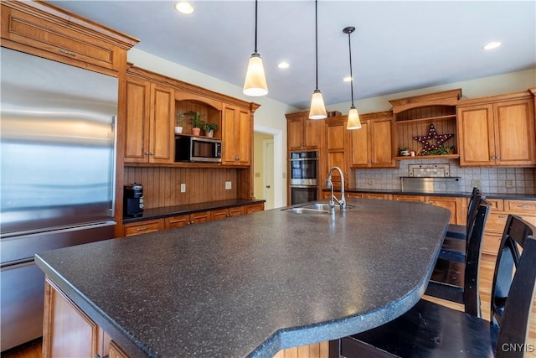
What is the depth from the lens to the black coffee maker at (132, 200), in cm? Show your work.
Edges: (135, 182), (135, 217)
Actual size across the line of sight ~ 35.5 cm
Apparent size = 217 - 182 = 35 px
Focal length ~ 250 px
Depth = focal length * actual size / apparent size = 250 * 35.5 / 35 = 253.6 cm
